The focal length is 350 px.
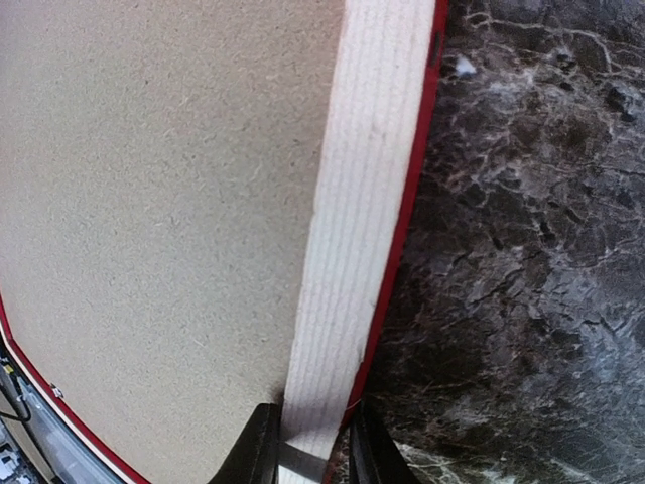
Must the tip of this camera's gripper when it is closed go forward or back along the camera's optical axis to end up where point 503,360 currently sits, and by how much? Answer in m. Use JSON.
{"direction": "back", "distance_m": 0.020}

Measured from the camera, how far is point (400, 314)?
0.082 metres

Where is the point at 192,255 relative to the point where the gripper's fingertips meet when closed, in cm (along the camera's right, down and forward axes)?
(-3.5, -4.8, 0.0)

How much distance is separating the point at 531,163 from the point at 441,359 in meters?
0.052

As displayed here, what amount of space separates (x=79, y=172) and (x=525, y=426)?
0.558 ft

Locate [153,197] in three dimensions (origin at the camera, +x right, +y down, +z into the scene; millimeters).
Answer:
(-47, -13, 94)

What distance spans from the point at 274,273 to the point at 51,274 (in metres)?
0.138

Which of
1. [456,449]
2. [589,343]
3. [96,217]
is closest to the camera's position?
[589,343]

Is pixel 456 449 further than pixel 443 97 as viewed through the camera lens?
Yes

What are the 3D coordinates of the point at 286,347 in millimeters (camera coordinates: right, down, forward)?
(-7, 28, 89)

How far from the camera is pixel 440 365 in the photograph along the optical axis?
0.081 metres

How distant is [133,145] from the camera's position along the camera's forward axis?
0.092 m

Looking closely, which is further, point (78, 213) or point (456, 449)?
point (78, 213)

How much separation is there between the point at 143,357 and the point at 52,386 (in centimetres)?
17.5

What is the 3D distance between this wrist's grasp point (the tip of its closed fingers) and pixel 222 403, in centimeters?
3.6

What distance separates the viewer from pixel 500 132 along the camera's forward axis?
2.44 inches

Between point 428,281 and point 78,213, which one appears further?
point 78,213

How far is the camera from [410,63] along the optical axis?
50 mm

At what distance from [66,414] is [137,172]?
9.24 inches

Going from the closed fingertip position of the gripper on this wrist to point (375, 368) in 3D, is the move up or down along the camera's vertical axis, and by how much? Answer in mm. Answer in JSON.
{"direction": "up", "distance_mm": 18}

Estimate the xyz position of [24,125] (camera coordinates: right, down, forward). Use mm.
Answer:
(-145, -59, 124)

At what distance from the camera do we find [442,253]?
0.074 metres

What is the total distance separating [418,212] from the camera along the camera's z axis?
7.4 cm

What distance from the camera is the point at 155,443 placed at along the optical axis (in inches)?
5.68

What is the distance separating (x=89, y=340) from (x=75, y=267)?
0.040m

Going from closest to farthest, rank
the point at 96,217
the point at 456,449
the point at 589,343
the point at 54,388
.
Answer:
the point at 589,343, the point at 456,449, the point at 96,217, the point at 54,388

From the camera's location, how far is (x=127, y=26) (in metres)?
0.082
